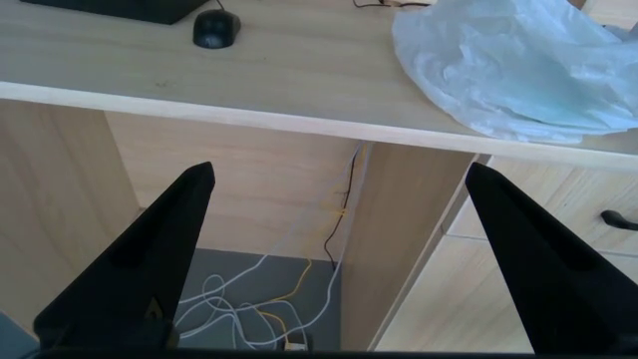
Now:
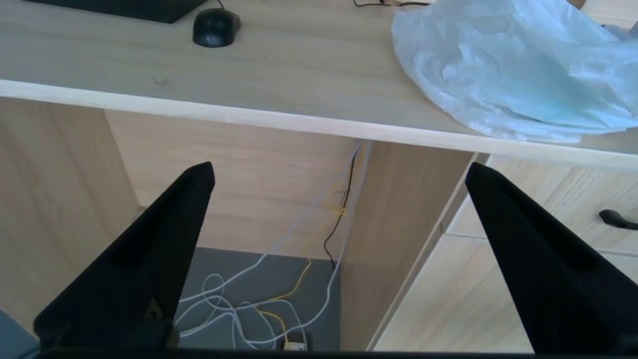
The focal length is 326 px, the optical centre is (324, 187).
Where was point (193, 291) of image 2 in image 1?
[194, 292]
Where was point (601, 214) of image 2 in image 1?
[603, 215]
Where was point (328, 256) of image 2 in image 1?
[328, 257]
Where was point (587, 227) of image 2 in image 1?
[589, 228]
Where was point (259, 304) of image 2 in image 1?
[260, 305]
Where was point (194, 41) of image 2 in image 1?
[195, 42]
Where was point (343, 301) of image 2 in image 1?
[343, 302]
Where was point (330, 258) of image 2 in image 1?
[330, 259]
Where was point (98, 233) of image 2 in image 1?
[98, 235]
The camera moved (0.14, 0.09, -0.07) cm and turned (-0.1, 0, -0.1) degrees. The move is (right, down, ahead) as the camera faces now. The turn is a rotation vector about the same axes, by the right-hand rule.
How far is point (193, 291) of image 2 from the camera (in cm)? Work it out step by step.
In image 1: (194, 292)
Lens distortion: small
With the camera's turn undone = (194, 292) rotated by (0.1, 0, 0.1) degrees = (194, 291)
Disparity in x = 194 - 193 = 1 px, too small to triangulate
Depth by eye ≈ 124.5 cm
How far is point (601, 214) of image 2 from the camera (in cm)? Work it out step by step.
In image 1: (603, 215)
Lens distortion: small
With the camera's turn undone = (603, 215) rotated by (0.1, 0, 0.1) degrees = (603, 215)
Disparity in x = 603 - 601 = 2 px, too small to triangulate
Depth by eye ≈ 43.7 cm
